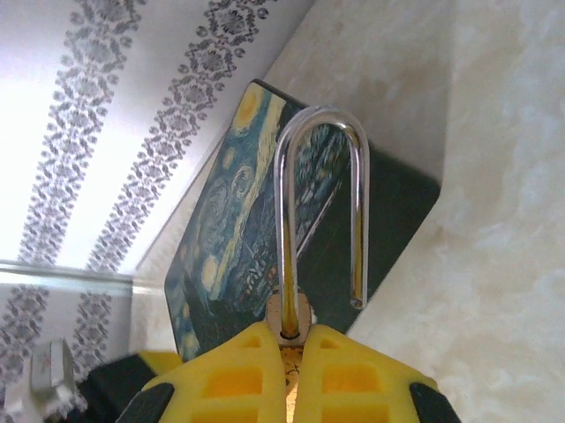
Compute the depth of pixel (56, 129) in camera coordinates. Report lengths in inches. 20.5in
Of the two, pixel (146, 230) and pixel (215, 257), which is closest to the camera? Pixel (215, 257)
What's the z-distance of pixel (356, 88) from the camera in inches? 12.8in
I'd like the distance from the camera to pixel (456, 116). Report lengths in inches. 9.2in
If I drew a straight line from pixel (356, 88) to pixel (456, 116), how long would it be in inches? 4.6in
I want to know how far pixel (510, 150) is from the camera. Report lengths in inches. 7.9in
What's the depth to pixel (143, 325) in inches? 27.8in
